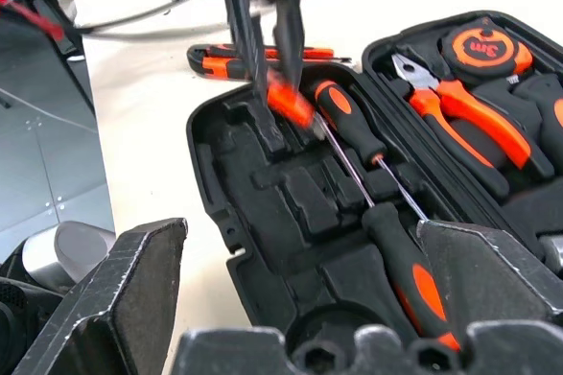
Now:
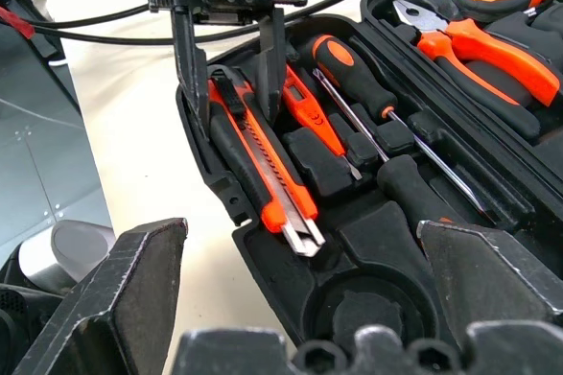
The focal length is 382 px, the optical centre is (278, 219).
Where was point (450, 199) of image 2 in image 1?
hidden
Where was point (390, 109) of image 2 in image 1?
[380, 157]
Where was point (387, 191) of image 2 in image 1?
[370, 233]
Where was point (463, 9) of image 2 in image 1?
[454, 70]
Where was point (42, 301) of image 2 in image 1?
[41, 298]
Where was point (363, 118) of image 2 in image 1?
[354, 163]
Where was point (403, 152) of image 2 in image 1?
[387, 199]
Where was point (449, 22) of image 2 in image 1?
[440, 81]
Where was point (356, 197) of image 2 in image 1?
[341, 235]
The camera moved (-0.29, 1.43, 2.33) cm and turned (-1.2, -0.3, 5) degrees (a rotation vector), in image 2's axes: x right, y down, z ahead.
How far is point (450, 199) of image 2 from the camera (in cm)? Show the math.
Match in image 1: hidden, so can't triangulate
Depth ~ 20.0 cm
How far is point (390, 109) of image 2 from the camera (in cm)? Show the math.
Match in image 1: (380, 157)
Lens distortion: small
With the camera's turn undone = (380, 157) rotated by (1.2, 0.3, -5) degrees = (376, 140)
Parallax in y = 140 - 109 = 31 px
Pixels from centre = 140 - 219 = -79 px
Depth = (focal length * move down - pixels from centre * move ahead) / parallax = (382 * 1.43 - (-79) * 2.33) / 31 = (546.26 - (-184.07)) / 31 = 730.33 / 31 = 23.6 cm
